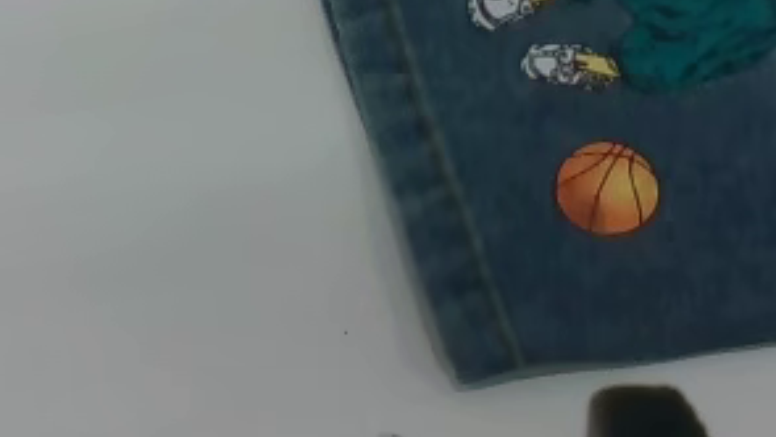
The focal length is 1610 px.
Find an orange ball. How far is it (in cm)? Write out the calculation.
Position in the image: (608, 188)
Edge pixels: (556, 189), (658, 189)
Span in pixels = 658 - 556 = 102 px
Real span ≈ 2.7 cm
Depth = focal length · real span / span in pixels = 1610 · 2.7 / 102 = 42.6 cm
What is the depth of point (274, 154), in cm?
43.8
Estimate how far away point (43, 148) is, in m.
0.441
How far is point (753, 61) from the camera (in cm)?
45.0
